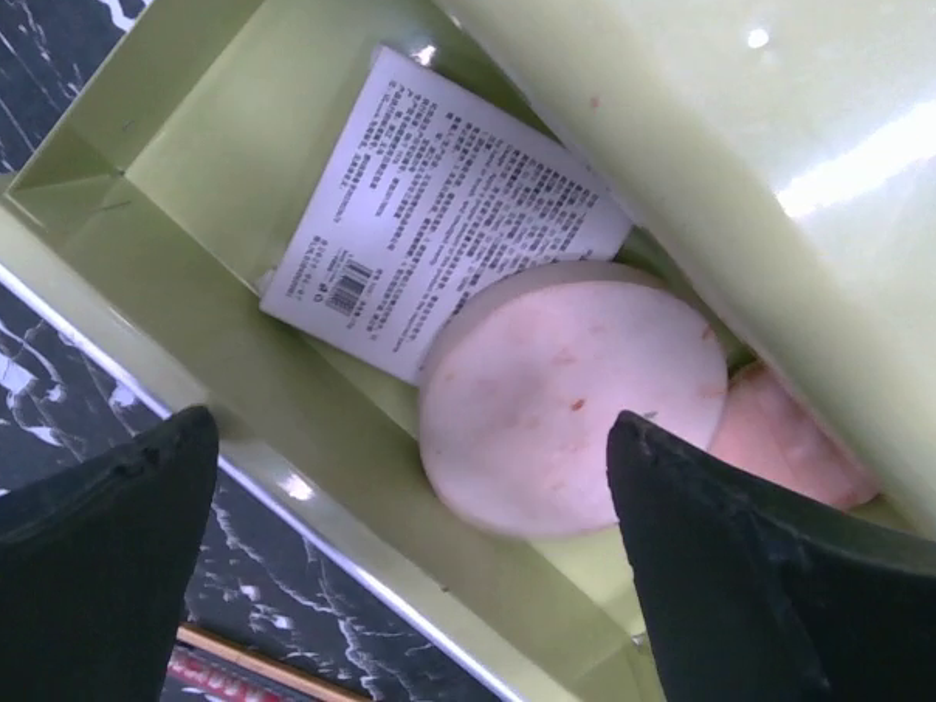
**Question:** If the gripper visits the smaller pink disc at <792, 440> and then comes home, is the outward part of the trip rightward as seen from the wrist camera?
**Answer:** Yes.

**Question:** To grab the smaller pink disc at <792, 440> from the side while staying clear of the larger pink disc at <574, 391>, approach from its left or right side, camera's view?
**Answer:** Right.

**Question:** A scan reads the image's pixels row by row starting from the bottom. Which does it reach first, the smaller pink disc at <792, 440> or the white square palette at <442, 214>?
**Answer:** The smaller pink disc.

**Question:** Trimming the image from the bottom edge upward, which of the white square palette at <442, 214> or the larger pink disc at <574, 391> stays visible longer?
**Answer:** The white square palette.

